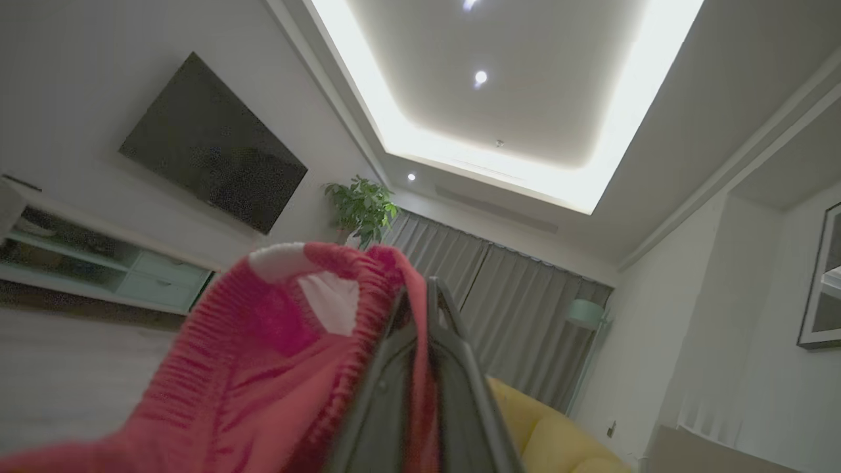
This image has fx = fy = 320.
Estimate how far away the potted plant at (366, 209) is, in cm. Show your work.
Real size ≈ 60.6 cm
Opposite edges: (337, 217), (392, 203)
Size in the image = sqrt((392 - 337)^2 + (217 - 203)^2) = 57 px
Depth = focal length * real size / size in the image = 320 * 60.6 / 57 = 340.2 cm
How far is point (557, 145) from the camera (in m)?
2.47
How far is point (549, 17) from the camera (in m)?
1.71
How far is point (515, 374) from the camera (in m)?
3.37
